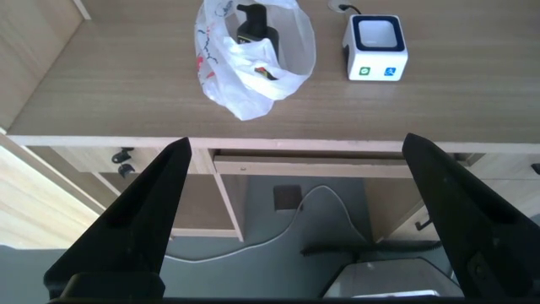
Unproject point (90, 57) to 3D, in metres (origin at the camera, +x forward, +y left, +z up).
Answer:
(0.551, 0.345, 0.201)

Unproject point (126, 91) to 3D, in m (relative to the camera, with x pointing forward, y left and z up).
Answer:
(0.496, 0.248, 0.119)

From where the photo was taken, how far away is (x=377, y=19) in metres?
0.499

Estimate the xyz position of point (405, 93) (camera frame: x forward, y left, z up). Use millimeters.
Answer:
(489, -242, 115)

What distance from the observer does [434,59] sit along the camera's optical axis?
1.769ft

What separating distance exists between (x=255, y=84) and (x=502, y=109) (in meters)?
0.418

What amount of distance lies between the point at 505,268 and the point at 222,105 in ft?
1.434

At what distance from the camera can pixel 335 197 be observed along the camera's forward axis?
1.121 meters

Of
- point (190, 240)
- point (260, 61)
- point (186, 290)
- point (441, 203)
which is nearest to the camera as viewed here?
point (441, 203)

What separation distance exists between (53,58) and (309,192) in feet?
2.921

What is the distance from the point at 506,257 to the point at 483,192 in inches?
0.90

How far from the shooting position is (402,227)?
2.673ft

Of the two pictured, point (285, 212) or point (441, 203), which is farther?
point (285, 212)

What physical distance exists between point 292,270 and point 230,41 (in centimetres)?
83.2

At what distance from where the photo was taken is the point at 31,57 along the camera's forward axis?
0.495 m

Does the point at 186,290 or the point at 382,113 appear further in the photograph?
the point at 186,290

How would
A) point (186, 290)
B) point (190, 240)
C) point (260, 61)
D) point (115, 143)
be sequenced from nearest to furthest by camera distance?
point (260, 61)
point (115, 143)
point (186, 290)
point (190, 240)

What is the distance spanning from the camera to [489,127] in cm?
44.5

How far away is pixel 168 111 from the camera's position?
47.1cm

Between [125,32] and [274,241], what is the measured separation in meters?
0.791

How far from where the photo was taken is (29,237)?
89.6 cm

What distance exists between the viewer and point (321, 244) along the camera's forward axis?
1021mm

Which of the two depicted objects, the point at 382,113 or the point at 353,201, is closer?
the point at 382,113
